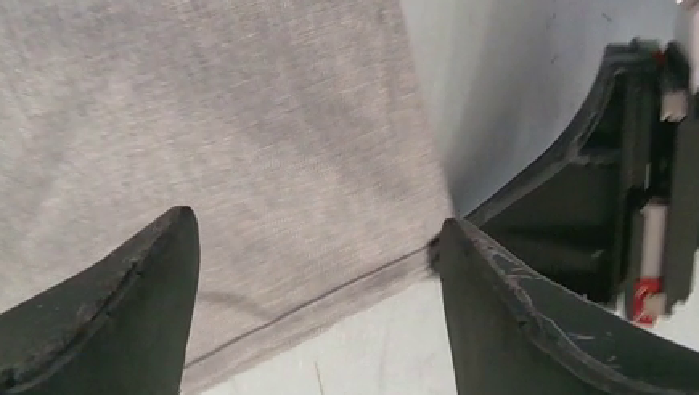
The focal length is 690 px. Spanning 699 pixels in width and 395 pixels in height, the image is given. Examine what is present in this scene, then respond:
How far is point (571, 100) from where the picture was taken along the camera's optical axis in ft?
1.127

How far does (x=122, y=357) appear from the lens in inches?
3.79

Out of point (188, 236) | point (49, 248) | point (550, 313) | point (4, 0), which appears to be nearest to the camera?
point (550, 313)

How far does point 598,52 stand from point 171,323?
28.5cm

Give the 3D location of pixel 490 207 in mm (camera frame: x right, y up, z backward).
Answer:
(60, -4, -298)

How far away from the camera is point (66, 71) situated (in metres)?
0.233

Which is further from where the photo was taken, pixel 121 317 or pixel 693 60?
pixel 693 60

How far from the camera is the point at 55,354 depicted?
7.7 cm

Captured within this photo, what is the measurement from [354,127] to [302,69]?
35mm

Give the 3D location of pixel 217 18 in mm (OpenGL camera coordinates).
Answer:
(-49, 67, -252)

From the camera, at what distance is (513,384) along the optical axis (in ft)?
0.306

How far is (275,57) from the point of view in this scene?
267 mm

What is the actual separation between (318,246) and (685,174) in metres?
0.144

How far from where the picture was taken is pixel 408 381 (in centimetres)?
34.2

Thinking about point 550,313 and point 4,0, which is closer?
point 550,313

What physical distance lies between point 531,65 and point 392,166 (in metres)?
0.085

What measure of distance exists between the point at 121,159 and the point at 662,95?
19.8 cm

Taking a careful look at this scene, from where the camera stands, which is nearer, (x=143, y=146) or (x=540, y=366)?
(x=540, y=366)

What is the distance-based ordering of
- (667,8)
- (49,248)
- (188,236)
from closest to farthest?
(188,236), (49,248), (667,8)

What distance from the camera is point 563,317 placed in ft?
0.304

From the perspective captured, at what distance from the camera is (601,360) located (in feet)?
0.249

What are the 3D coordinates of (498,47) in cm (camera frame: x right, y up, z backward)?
(6.8, 6.9, -31.5)

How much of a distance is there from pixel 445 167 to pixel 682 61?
10.8cm
